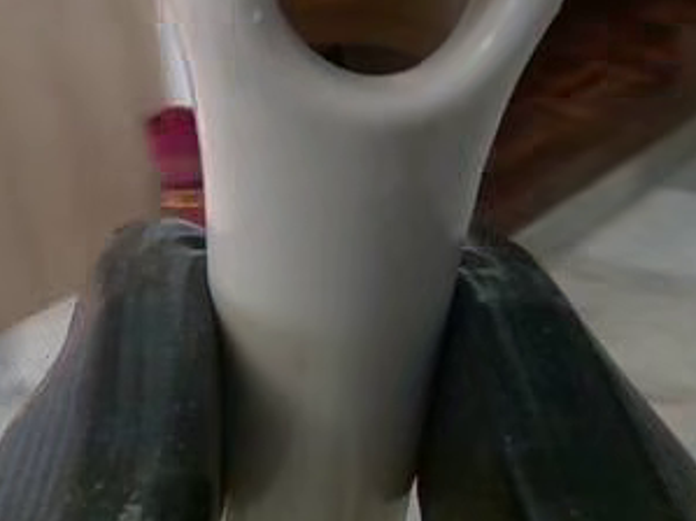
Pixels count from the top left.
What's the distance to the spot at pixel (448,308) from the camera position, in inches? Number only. 3.1
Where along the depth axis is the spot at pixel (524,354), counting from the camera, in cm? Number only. 7.3
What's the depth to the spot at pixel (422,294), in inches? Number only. 2.9
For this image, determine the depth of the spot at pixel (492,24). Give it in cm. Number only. 6.5
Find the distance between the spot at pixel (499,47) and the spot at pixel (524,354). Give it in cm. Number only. 2.3
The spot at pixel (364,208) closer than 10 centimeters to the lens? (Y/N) Y
